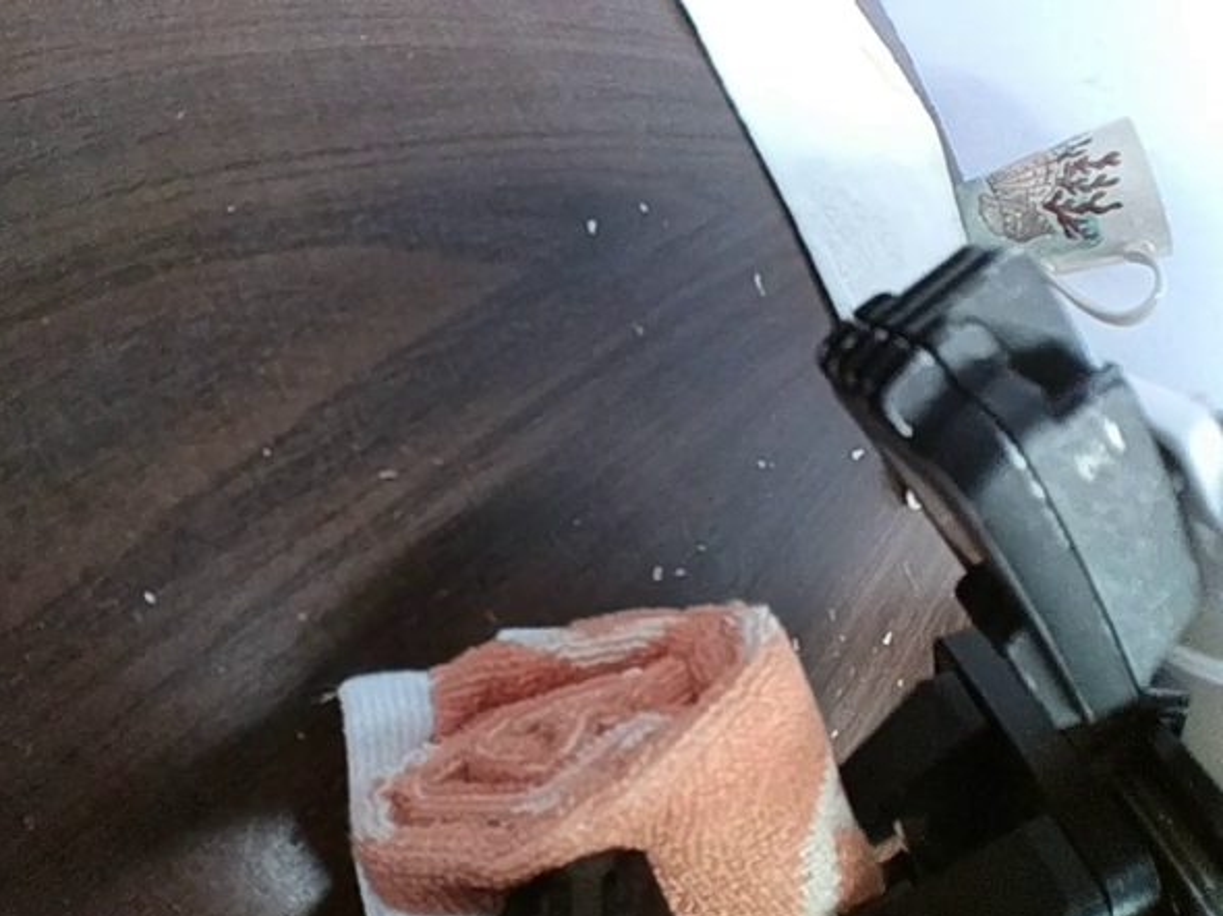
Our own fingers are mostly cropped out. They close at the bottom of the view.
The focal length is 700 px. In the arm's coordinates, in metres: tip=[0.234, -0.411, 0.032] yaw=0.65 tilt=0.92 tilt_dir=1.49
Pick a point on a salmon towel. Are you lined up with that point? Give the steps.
Salmon towel: at (664, 734)
Where the gripper would land if lowered straight down: (489, 845)
Gap right in the picture ≈ 0.000 m
Gap up in the picture ≈ 0.024 m
Picture right, in the arm's axes = (cos(yaw), sin(yaw)) = (cos(0.65), sin(0.65)) = (0.796, 0.605)
Picture up, in the arm's axes = (-sin(yaw), cos(yaw)) = (-0.605, 0.796)
Move = gap right · picture right + gap up · picture up = 0.000 · (0.796, 0.605) + 0.024 · (-0.605, 0.796) = (-0.015, 0.019) m
Target = tip + move = (0.234, -0.411) + (-0.015, 0.019) = (0.219, -0.392) m
Length of the move = √((-0.015)² + 0.019²) = 0.024 m
Lined up (within 0.02 m)? 0.024 ≥ 0.02, so no
